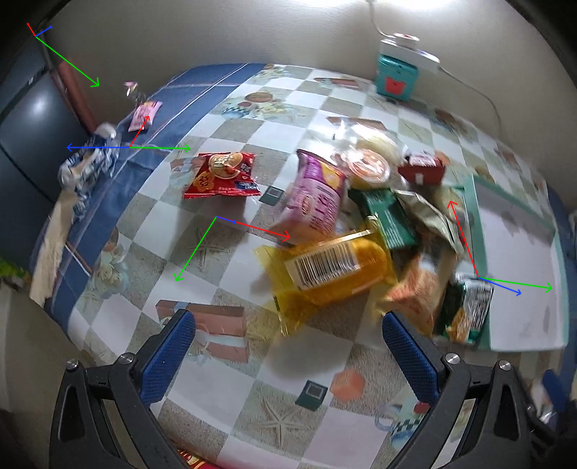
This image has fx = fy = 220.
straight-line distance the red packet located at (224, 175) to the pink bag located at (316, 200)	3.7 inches
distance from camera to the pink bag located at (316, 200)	7.5 inches
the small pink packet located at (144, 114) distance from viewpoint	12.0 inches
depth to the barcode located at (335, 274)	6.2 inches
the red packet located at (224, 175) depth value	8.0 inches
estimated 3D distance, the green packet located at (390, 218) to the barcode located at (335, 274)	3.5 inches
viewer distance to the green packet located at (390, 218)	7.7 inches
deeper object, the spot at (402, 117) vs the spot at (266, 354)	the spot at (402, 117)
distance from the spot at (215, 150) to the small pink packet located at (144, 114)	8.4 inches
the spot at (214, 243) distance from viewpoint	8.6 inches
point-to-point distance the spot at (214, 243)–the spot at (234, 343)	4.0 inches
